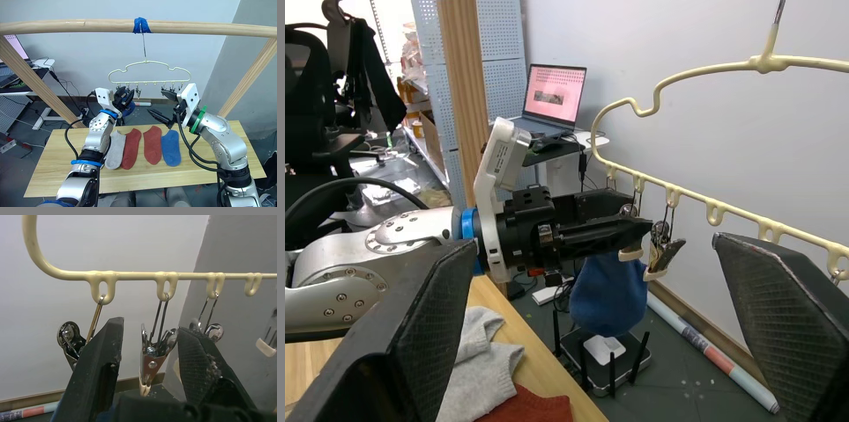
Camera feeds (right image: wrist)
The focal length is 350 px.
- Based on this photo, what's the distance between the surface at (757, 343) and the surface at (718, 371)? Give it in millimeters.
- Approx. 1211 millimeters.
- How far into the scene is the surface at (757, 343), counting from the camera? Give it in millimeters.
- Approx. 83 millimeters.
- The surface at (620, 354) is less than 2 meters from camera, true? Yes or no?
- Yes.
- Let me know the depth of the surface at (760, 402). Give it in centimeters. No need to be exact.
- Approx. 100 centimeters.
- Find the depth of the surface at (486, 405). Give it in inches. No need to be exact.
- Approx. 14 inches.
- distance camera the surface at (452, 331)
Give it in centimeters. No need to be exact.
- Approx. 8 centimeters.
